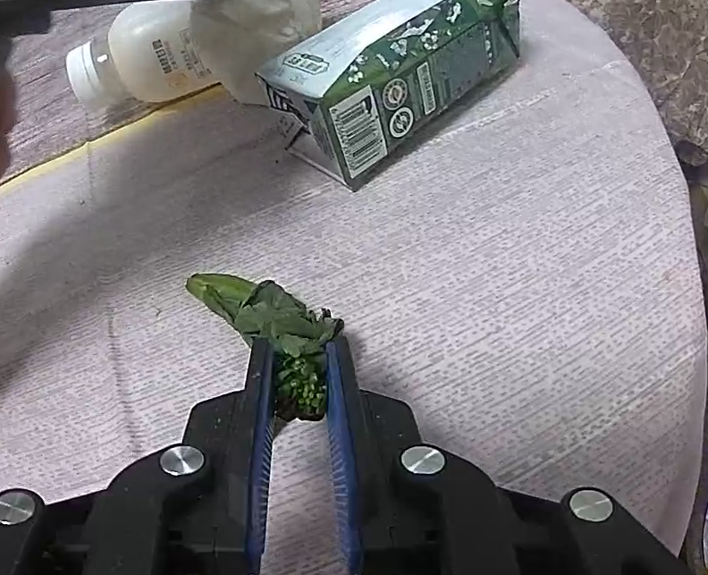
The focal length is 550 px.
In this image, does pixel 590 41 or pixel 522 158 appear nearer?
pixel 522 158

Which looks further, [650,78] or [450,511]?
[650,78]

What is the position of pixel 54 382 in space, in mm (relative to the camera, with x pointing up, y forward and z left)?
(-37, 174, 106)

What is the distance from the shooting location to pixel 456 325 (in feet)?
0.539

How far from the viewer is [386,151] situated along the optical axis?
20.7 centimetres

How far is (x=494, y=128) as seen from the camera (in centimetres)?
22.0

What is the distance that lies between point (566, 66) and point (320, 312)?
17.3 cm

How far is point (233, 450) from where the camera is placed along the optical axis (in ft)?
0.283

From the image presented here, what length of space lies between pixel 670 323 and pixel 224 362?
13.9cm

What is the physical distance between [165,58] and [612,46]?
233mm

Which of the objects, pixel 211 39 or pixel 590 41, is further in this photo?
pixel 590 41

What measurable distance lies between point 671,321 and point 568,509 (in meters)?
0.103

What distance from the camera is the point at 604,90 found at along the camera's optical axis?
0.727 feet

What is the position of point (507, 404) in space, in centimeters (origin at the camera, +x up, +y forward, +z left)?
(-3.3, 14.5, -4.2)

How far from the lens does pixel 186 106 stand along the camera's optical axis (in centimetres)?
28.2

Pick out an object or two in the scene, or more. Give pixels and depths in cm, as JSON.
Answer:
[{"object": "green-and-white carton", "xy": [406, 68], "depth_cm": 19.0}, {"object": "round worktop", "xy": [522, 283], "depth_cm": 16.9}]

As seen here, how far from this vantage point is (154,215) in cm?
22.4

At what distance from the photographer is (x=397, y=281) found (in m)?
0.179
